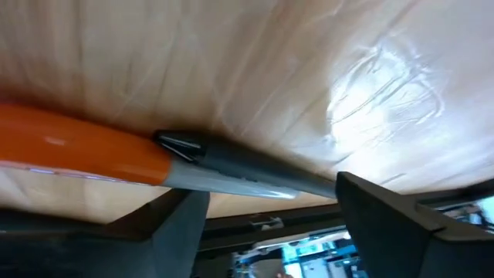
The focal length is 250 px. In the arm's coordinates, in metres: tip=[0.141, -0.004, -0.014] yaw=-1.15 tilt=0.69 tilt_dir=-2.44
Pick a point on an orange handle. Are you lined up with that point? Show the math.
Orange handle: pixel (76, 154)
Going straight down, the gripper lands at: (272, 174)
Error right in the picture ≈ -0.057 m
Error up in the picture ≈ 0.045 m
Picture right, in the arm's axes = (cos(yaw), sin(yaw)) = (cos(-1.15), sin(-1.15)) = (0.408, -0.913)
Picture up, in the arm's axes = (-sin(yaw), cos(yaw)) = (0.913, 0.408)
Move = error right * picture right + error up * picture up = -0.057 * (0.408, -0.913) + 0.045 * (0.913, 0.408) = (0.018, 0.070) m
Goal = tip + move = (0.141, -0.004) + (0.018, 0.070) = (0.159, 0.066) m
Distance to move = sqrt(0.018^2 + 0.070^2) = 0.072 m
Lined up (within 0.02 m)? 0.072 >= 0.02, so no
